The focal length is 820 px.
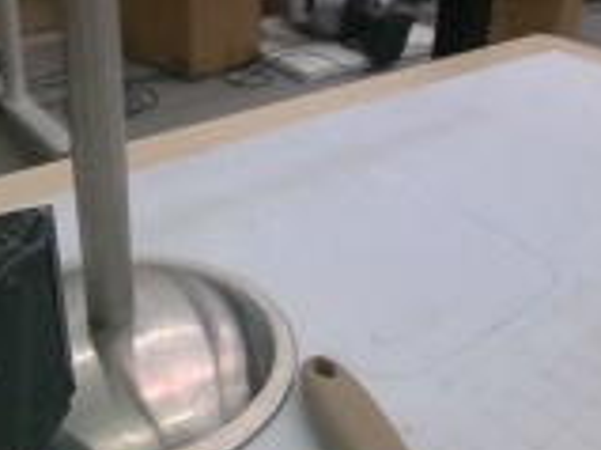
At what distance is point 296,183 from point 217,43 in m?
1.948

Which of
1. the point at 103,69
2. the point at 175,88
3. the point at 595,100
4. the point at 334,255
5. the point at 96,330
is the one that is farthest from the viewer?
the point at 175,88

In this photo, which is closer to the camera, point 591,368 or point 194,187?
point 591,368

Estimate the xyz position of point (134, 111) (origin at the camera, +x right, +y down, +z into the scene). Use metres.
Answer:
(-0.427, -0.295, 2.157)

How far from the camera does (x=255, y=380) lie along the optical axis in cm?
32.8

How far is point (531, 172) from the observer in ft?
1.701

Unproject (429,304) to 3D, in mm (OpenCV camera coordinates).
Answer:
(61, 37, 386)

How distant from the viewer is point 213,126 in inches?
21.74

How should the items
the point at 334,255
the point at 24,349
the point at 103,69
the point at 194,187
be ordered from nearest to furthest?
the point at 24,349
the point at 103,69
the point at 334,255
the point at 194,187

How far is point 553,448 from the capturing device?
1.007 feet

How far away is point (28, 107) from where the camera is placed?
1.993 meters

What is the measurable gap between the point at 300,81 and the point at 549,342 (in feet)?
6.812

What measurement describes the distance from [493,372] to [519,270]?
88 millimetres

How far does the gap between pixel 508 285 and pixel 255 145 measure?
20.2 cm

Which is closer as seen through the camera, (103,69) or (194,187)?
(103,69)

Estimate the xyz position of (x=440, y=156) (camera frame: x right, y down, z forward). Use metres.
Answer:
(0.092, -0.045, 0.531)

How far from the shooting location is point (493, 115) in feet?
1.958

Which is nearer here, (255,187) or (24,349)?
(24,349)

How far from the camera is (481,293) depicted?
396 mm

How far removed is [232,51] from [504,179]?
6.536 feet

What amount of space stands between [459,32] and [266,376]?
4.507 feet

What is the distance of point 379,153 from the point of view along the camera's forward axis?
53.0cm

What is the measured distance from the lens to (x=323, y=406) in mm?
305
